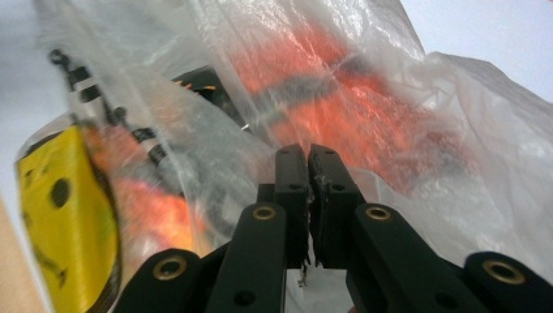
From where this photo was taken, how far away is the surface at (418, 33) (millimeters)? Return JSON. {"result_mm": 273}
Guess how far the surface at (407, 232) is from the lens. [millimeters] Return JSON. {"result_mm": 64}
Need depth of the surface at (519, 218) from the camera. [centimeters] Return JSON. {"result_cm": 19.2}
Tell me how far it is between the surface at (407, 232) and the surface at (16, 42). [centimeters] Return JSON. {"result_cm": 36.2}
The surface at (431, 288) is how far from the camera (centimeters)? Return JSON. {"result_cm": 4.9}
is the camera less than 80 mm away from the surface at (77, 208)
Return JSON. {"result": false}
